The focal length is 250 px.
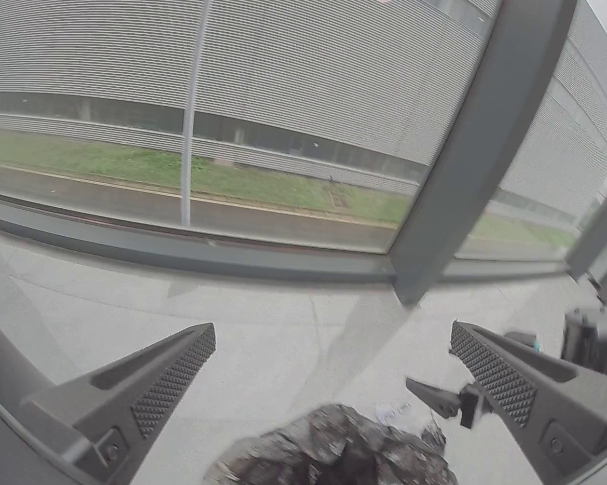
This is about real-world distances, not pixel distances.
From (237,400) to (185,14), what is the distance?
0.681 metres

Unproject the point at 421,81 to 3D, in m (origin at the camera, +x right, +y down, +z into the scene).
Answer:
(0.252, -0.344, 0.432)

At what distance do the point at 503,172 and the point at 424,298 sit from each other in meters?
0.430

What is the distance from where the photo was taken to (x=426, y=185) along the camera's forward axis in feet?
1.927

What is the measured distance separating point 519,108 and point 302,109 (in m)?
0.434

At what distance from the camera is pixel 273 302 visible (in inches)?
23.07

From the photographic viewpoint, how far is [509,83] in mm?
333

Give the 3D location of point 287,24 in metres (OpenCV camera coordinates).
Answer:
(-0.039, -0.384, 0.345)

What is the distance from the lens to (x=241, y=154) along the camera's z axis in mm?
503

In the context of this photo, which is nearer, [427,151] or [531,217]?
[427,151]

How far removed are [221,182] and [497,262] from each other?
3.510ft

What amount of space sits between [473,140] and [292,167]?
0.409m

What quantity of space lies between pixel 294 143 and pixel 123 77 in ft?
1.227

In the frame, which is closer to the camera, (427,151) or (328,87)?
(328,87)

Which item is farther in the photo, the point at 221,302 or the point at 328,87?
the point at 221,302

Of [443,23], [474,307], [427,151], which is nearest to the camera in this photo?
[443,23]

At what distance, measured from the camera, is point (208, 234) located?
0.613m

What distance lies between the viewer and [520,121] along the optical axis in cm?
33.6

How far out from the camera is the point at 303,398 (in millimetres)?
440

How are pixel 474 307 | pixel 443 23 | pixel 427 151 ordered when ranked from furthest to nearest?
pixel 474 307 > pixel 427 151 > pixel 443 23

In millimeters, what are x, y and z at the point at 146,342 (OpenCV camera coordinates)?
(-305, 200, 442)

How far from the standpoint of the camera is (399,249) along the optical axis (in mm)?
687

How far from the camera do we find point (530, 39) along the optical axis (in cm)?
26.3
